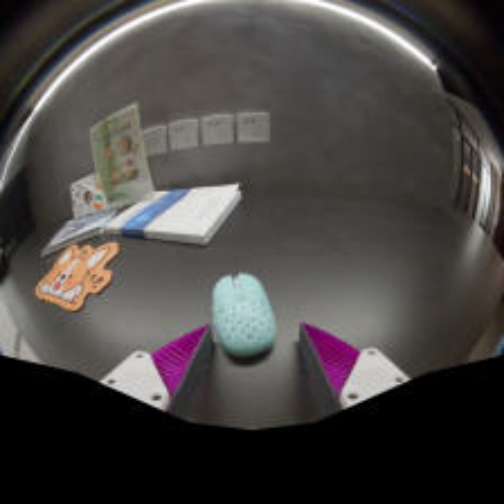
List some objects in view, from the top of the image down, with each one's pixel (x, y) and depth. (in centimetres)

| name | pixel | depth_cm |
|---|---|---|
| white wall socket | [253, 127] | 46.9 |
| white wall socket | [217, 129] | 47.0 |
| white wall socket | [183, 133] | 47.2 |
| white wall socket | [154, 138] | 46.9 |
| white booklet | [115, 142] | 40.0 |
| white booklet | [178, 214] | 39.1 |
| mint green computer mouse | [244, 320] | 17.4 |

